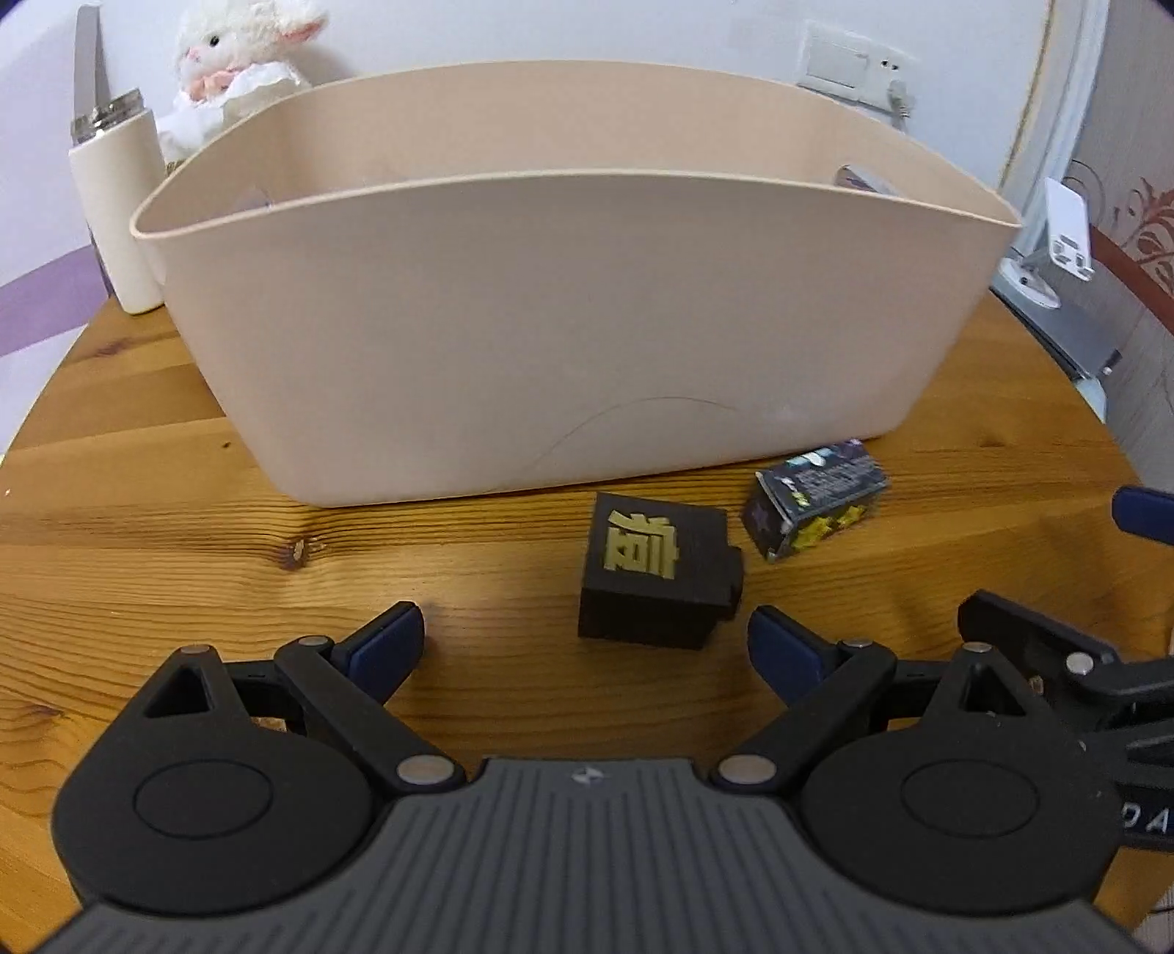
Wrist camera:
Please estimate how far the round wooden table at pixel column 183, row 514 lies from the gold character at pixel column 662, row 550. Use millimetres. About 187 mm.
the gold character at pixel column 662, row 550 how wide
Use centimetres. About 1.9 cm.
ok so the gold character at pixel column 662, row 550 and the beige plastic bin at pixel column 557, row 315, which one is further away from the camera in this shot The gold character.
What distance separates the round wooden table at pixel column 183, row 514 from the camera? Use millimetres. About 177 mm.
